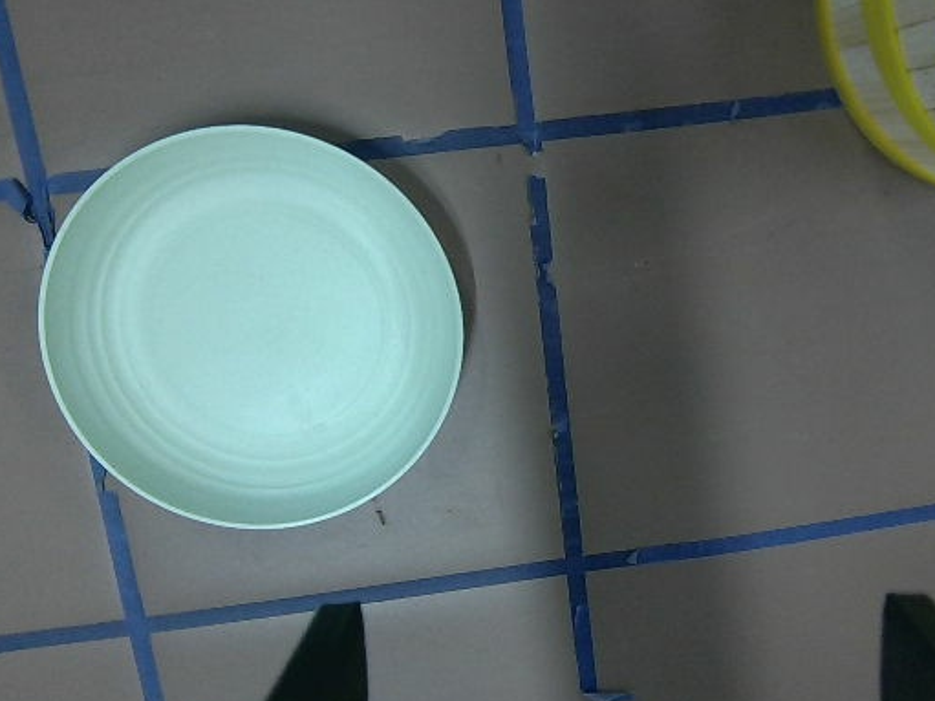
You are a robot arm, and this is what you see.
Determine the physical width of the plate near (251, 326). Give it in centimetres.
I'd put it at 20.6 centimetres.
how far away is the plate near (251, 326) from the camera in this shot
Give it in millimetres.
Estimated at 436 millimetres.
